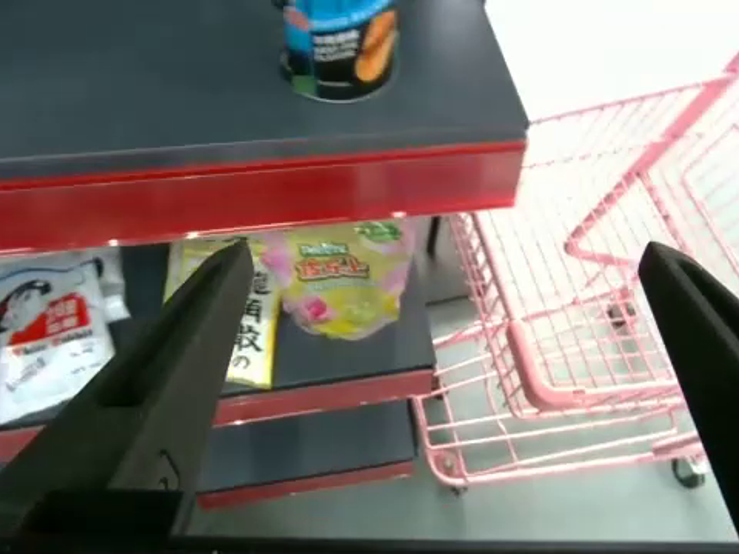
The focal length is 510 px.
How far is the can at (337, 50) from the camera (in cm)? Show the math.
Real size ≈ 5.4 cm
Endpoints: (285, 50), (394, 50)
Size in the image = 394 - 285 = 109 px
Depth = focal length · real size / size in the image = 510 · 5.4 / 109 = 25.3 cm
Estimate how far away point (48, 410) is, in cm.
58.1
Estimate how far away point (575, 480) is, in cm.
108.5
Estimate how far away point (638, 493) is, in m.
1.085
